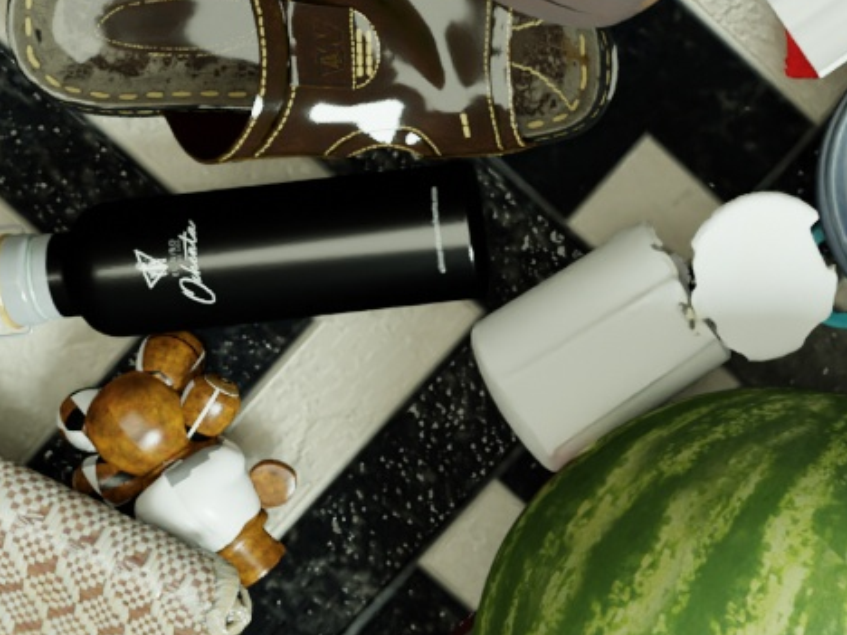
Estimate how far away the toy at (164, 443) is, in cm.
75.0
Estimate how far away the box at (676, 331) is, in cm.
72.8
